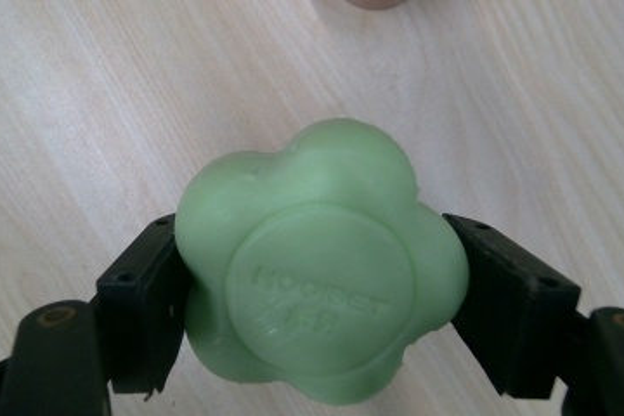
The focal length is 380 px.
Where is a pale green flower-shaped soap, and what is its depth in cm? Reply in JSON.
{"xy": [326, 262], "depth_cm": 6.7}
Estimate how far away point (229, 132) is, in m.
0.151
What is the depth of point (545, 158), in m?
0.151
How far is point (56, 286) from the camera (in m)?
0.154
